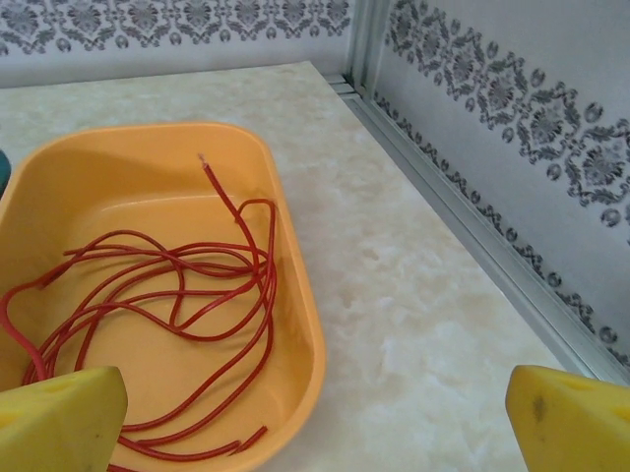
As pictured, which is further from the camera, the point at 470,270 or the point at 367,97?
the point at 367,97

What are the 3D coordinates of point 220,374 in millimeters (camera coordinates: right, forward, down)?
(-52, 212, 74)

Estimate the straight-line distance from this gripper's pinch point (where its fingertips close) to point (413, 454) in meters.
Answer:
0.151

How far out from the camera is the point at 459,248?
1.042 feet

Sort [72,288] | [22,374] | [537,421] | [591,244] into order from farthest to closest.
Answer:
1. [591,244]
2. [72,288]
3. [22,374]
4. [537,421]

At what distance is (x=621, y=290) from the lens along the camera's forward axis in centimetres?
29.5

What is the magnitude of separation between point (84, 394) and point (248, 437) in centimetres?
14.7

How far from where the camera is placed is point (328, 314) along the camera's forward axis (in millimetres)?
265

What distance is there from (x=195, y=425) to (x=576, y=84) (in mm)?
354

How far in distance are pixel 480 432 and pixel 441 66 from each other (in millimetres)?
373

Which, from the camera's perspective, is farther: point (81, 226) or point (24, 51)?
point (24, 51)

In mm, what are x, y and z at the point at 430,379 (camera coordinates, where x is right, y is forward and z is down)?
(72, 239, 86)

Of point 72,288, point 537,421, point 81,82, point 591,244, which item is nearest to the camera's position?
point 537,421

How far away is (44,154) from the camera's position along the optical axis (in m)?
0.259

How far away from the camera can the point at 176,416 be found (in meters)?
0.208

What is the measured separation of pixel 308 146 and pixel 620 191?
0.878 feet

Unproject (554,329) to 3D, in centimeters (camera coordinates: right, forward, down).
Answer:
(18.5, 29.7, 7.0)

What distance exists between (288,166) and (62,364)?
242 millimetres

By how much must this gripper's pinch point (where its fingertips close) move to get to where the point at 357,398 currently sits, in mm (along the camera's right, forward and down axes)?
(24, 134, 58)

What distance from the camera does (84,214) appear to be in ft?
0.967

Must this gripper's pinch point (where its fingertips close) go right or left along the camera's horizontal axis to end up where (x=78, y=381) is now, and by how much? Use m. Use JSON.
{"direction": "left", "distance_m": 0.050}

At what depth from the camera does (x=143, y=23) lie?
0.438m

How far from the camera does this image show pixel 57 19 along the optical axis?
0.408m

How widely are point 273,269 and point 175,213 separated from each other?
0.130 m

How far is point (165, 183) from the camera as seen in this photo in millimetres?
316

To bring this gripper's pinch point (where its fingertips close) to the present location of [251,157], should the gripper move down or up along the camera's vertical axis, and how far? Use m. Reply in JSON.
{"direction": "up", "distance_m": 0.098}

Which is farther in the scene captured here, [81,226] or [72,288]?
[81,226]
